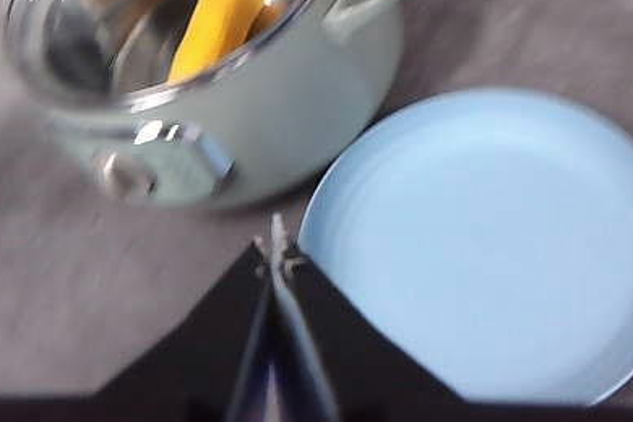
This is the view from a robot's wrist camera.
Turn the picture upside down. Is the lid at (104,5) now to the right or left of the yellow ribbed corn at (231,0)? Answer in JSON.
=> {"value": "right"}
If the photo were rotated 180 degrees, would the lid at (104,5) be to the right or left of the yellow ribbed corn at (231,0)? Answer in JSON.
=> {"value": "right"}
